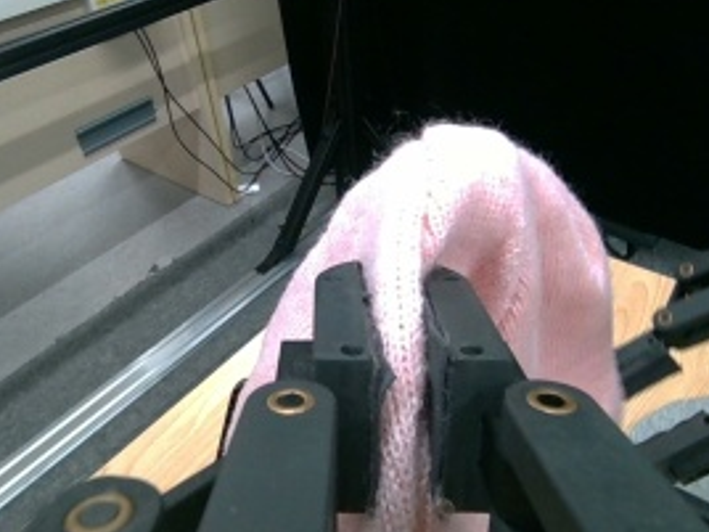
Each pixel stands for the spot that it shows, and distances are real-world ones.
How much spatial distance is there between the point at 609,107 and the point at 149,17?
92.6cm

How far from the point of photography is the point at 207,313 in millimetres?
1364

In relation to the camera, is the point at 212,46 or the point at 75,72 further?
the point at 212,46

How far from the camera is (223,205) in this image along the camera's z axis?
171.8cm

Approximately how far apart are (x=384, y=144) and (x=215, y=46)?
509mm

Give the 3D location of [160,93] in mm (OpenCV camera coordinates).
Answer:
(-482, -425, 1407)

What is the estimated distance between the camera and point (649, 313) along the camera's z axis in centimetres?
49.9

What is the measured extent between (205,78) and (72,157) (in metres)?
0.41

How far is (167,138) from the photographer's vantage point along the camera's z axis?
1.69 metres

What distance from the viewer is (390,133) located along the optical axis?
1.56 meters

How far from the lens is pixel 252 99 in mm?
2125

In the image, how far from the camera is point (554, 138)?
1.36m

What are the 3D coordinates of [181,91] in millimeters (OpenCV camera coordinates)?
(-445, -447, 1459)

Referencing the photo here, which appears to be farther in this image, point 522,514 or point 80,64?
point 80,64

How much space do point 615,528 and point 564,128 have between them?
1.39 meters

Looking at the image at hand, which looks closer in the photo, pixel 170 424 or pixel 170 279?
pixel 170 424

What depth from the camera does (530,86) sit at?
51.56 inches

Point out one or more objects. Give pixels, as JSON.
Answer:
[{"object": "knit", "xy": [482, 210]}]
